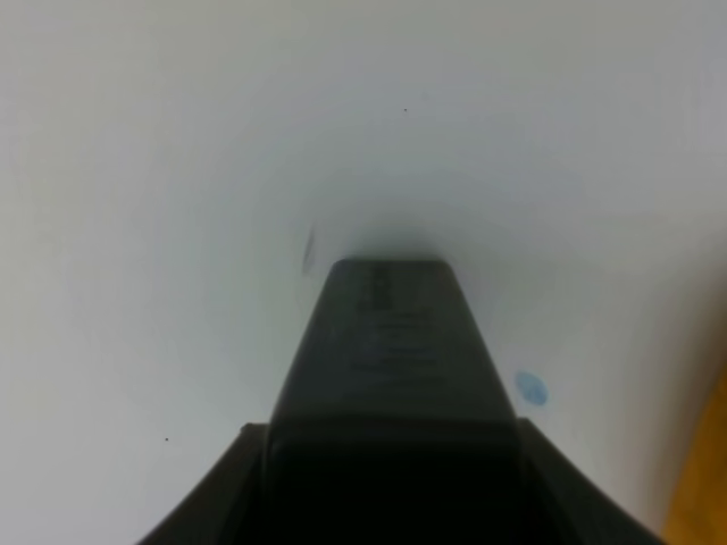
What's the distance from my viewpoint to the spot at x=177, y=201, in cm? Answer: 18.2 centimetres
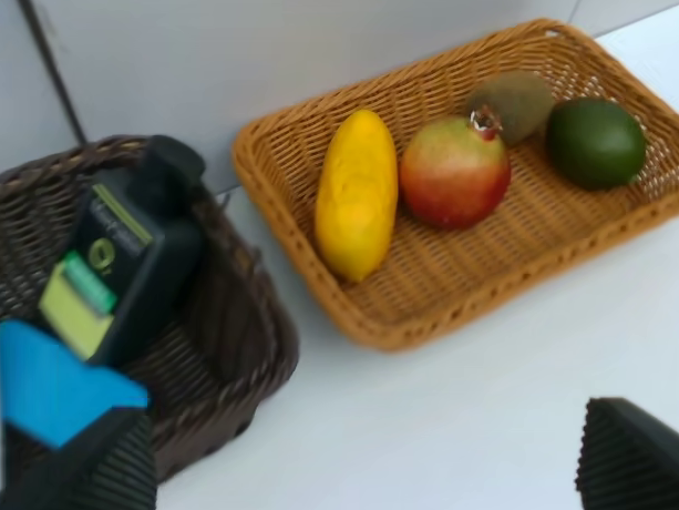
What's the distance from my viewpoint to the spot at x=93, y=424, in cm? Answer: 11.0 centimetres
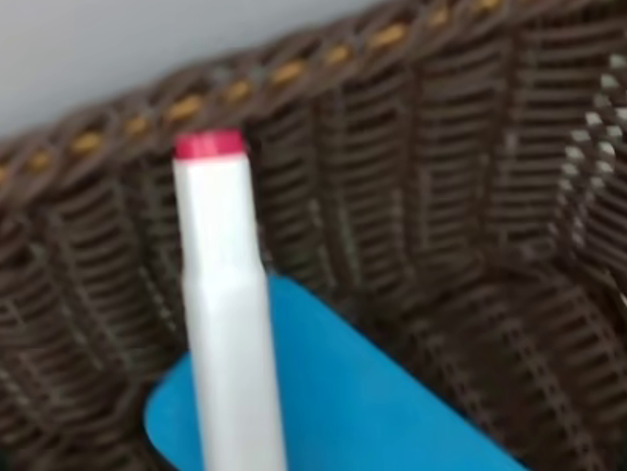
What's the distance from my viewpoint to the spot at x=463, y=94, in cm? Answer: 22.1 centimetres
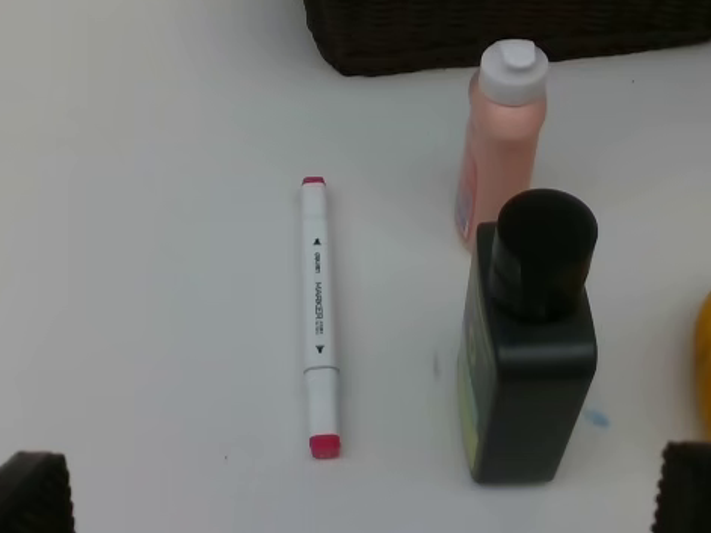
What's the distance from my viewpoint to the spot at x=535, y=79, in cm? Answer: 36.9 centimetres
